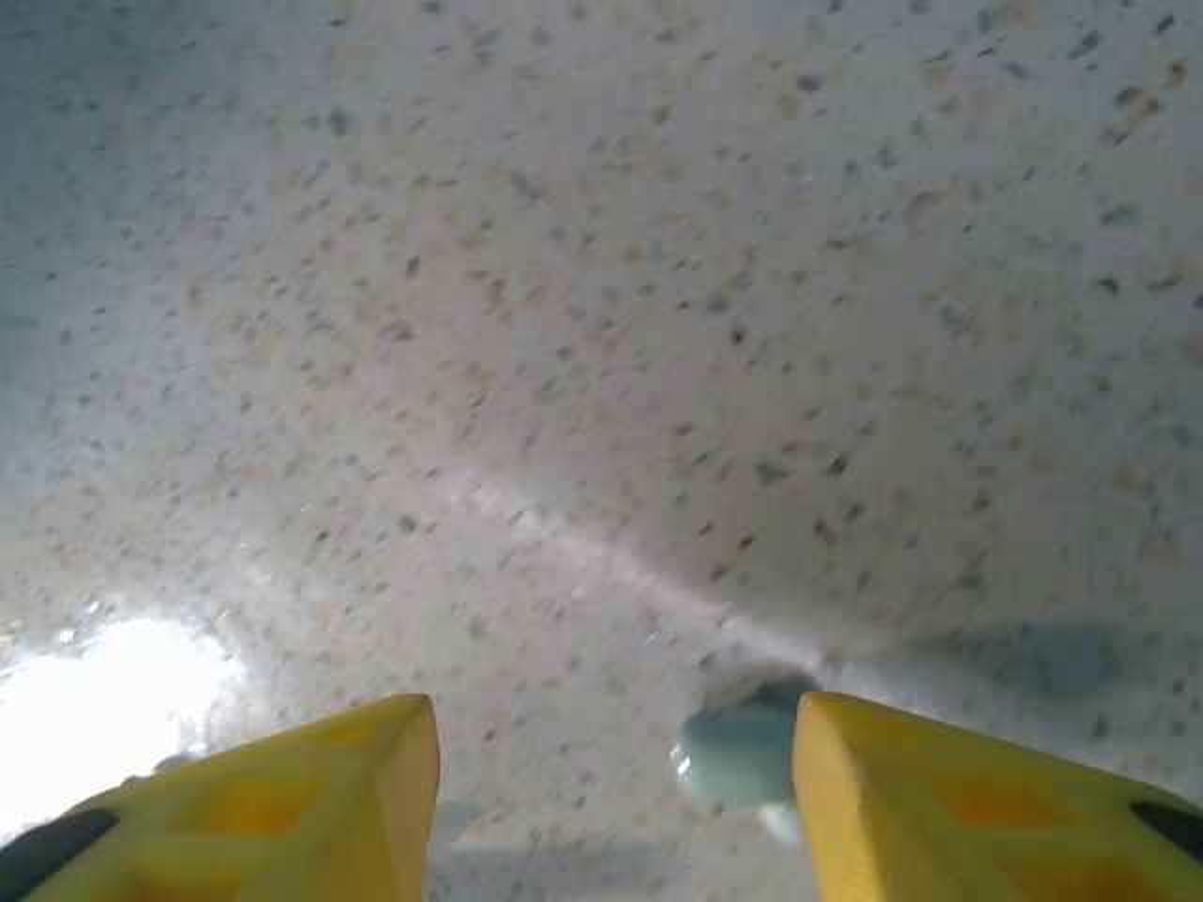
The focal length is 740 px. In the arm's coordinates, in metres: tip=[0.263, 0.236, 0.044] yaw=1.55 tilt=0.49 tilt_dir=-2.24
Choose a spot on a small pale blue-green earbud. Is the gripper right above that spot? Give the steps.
Small pale blue-green earbud: at (737, 762)
Spot straight below the gripper: (690, 634)
Offset right in the picture ≈ 0.008 m
Offset up in the picture ≈ -0.023 m
Picture right, in the arm's axes = (cos(yaw), sin(yaw)) = (cos(1.55), sin(1.55)) = (0.021, 1.000)
Picture up, in the arm's axes = (-sin(yaw), cos(yaw)) = (-1.000, 0.021)
Move = offset right × picture right + offset up × picture up = 0.008 × (0.021, 1.000) + (-0.023) × (-1.000, 0.021) = (0.023, 0.008) m
New position = tip + move = (0.263, 0.236) + (0.023, 0.008) = (0.286, 0.244) m
Length of the move = √(0.023² + 0.008²) = 0.024 m
Lined up (within 0.02 m)? 0.024 ≥ 0.02, so no
